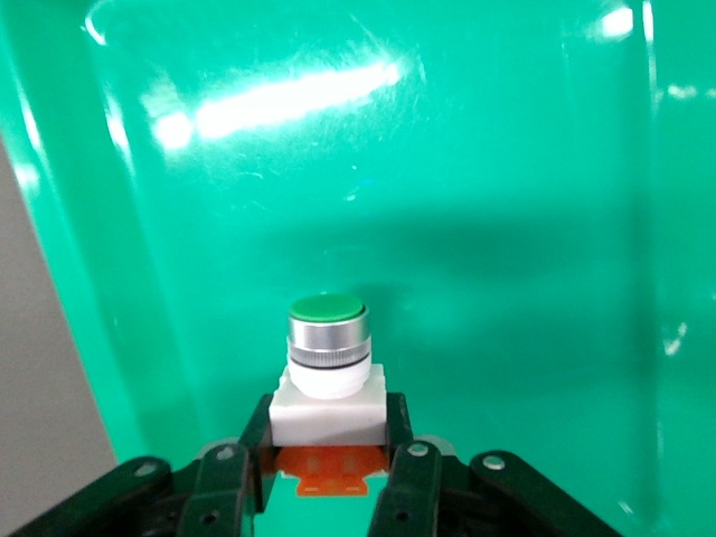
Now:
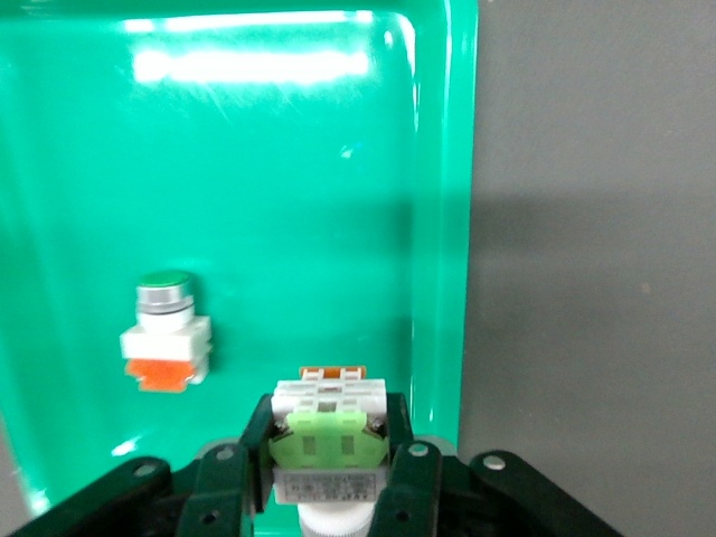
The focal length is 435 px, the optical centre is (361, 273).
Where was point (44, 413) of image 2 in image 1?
hidden
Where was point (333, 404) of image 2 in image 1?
moved
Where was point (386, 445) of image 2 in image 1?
moved
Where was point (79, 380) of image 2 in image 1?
hidden
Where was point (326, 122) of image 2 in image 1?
[527, 55]
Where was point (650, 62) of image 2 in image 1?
out of view
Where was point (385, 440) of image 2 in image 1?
moved
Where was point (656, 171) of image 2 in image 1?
out of view
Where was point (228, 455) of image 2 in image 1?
on the gripper
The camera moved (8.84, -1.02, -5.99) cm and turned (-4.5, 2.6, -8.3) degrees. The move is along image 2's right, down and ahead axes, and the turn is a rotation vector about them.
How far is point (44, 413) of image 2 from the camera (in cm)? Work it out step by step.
Match in image 1: hidden, so can't triangulate
Estimated depth ≈ 26.4 cm
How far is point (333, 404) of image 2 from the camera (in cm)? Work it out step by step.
Match in image 1: it moved, so can't triangulate
Estimated depth ≈ 13.9 cm
